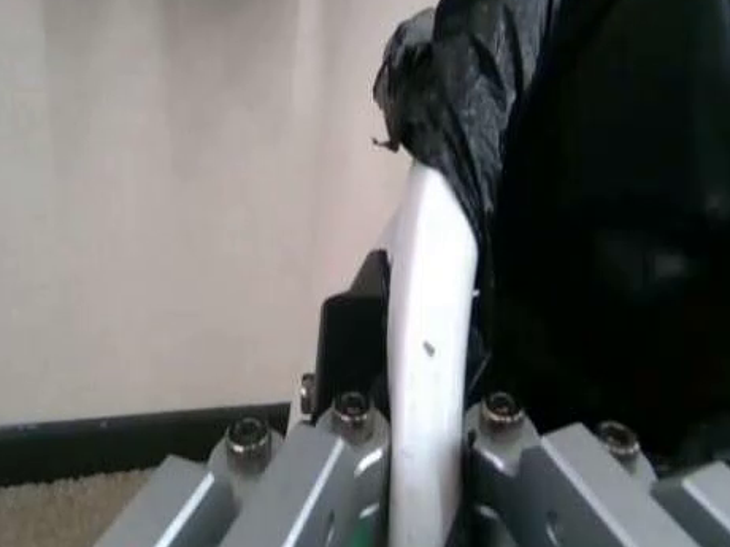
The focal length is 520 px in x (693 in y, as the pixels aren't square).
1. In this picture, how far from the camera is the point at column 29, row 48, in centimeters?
32.4 cm
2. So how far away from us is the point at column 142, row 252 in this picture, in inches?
16.5 in
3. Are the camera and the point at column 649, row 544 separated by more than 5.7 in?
no
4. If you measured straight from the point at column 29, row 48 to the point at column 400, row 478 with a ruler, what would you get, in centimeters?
35.1 cm
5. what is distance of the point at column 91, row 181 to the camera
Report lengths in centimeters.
37.7 cm
